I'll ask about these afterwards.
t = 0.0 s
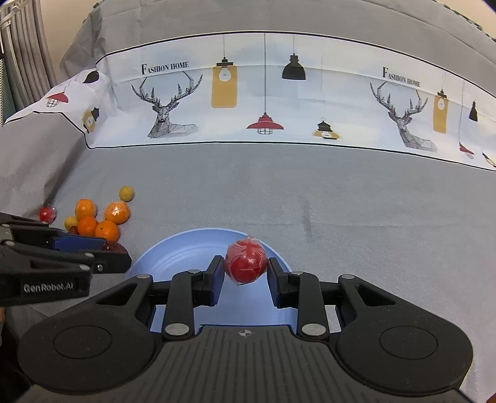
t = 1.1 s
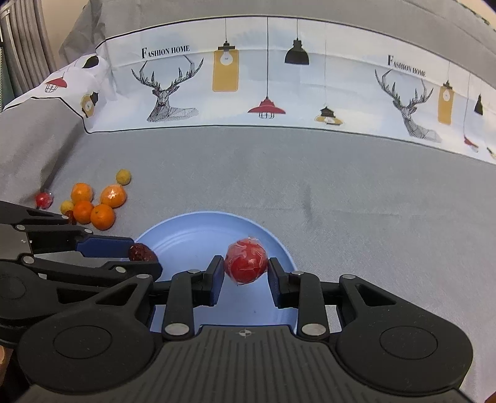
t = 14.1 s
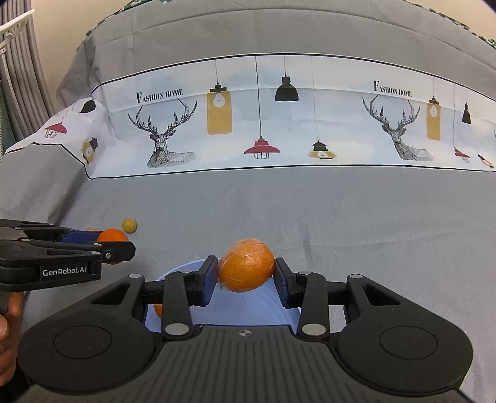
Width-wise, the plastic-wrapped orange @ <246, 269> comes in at 3.7 centimeters.
